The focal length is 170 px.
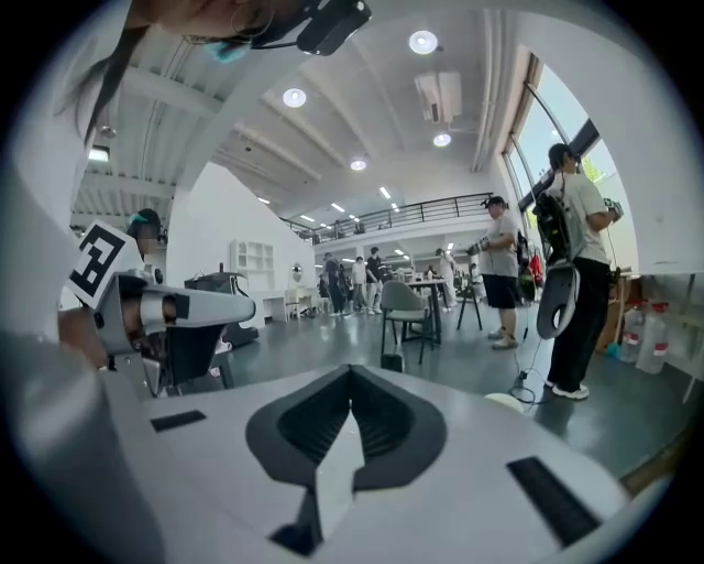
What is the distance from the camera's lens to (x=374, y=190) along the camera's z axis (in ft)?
21.229

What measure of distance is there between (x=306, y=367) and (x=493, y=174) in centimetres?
740.5

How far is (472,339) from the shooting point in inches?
70.38

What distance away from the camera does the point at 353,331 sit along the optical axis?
281.7 cm

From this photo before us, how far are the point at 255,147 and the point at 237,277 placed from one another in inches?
232.86

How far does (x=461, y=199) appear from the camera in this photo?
5.074 m

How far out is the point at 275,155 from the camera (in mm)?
5272

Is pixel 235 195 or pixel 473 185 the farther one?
pixel 473 185

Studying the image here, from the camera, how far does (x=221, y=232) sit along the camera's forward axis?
2.890 m

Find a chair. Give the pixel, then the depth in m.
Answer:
(409,308), 1.442 m

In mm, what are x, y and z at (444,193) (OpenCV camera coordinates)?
(3350, -3345, 5319)

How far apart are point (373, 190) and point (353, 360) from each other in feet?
22.253

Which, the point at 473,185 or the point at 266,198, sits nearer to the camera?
the point at 473,185

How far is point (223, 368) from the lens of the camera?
2.555 feet

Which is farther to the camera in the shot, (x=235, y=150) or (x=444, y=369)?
(x=235, y=150)

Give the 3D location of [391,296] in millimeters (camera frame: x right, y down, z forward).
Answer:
(337, 131, 1531)

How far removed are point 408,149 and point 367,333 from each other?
22.560 feet

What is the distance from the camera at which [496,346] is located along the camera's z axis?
143.8cm
